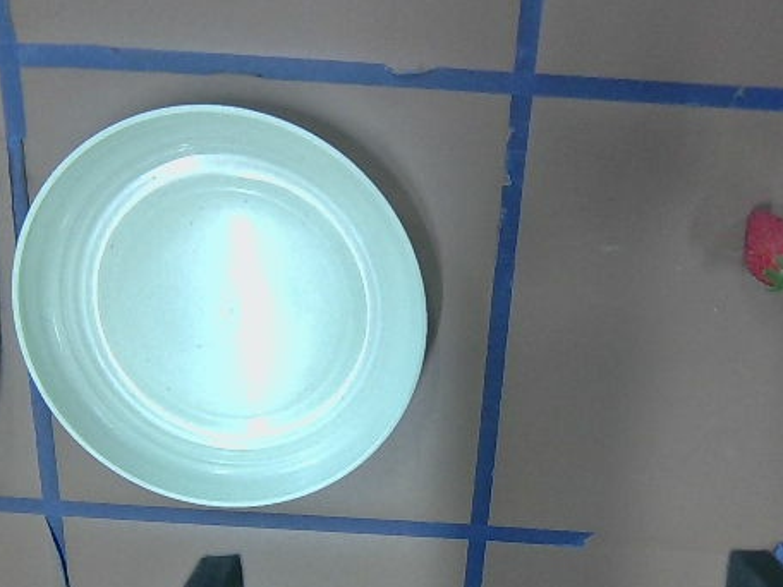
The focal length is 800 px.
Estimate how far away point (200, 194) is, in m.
0.383
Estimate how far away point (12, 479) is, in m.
0.443
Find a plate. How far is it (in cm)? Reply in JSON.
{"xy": [218, 302], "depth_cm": 40.2}
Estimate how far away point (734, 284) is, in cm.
40.1
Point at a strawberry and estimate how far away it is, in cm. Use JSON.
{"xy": [780, 260], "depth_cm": 36.6}
